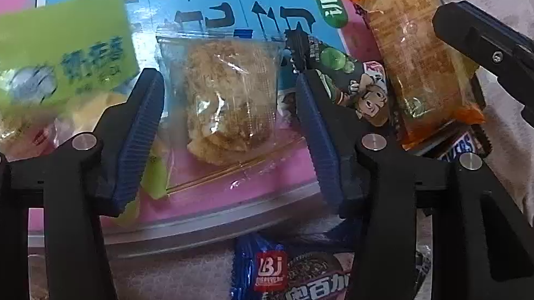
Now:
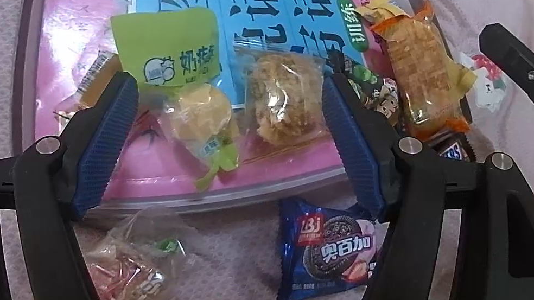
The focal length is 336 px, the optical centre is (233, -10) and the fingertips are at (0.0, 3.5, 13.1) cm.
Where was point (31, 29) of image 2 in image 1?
out of view
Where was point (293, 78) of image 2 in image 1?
[232, 73]
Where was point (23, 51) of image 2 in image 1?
out of view
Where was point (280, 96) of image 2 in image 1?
[212, 100]
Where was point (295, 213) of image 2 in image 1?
[252, 249]
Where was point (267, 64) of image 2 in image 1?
[197, 57]
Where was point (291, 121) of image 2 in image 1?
[230, 132]
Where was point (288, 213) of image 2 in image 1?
[243, 248]
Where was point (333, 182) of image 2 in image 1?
[301, 210]
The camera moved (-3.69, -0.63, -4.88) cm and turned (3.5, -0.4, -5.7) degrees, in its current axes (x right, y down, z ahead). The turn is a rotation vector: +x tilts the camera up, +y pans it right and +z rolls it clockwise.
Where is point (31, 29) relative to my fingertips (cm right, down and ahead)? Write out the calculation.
In image 1: out of view, so can't triangulate
Estimated depth ≈ 15.9 cm
Right of the camera ≈ -11.1 cm
Down from the camera ≈ 2.1 cm
Offset = (right, down, depth) − fingertips = (-11.1, 2.1, 15.9) − (0.0, 3.5, 13.1) = (-11.1, -1.4, 2.8) cm
Is that point where the fingertips would close? no
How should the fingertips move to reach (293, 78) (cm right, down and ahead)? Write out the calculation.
In image 1: (232, 73)
Lens distortion: small
Corrected for the turn = (232, 73) rotated by (-3.5, 0.4, 5.7) degrees = (225, 95)
Parallax in x = 225 − 293 = -68 px
Pixels from centre = 225 − 233 = -8 px
Depth = (focal length × move right − pixels from centre × move ahead) ÷ parallax = (336 × (-3.69) − (-8) × (-4.88)) ÷ (-68) = (-1239.84 − 39.04) ÷ (-68) = -1278.88 ÷ (-68) = 18.8 cm
Right of the camera ≈ 3.5 cm
Down from the camera ≈ 5.1 cm
Offset = (right, down, depth) − fingertips = (3.5, 5.1, 18.8) − (0.0, 3.5, 13.1) = (3.5, 1.6, 5.7) cm
Is that point where the fingertips would close? no
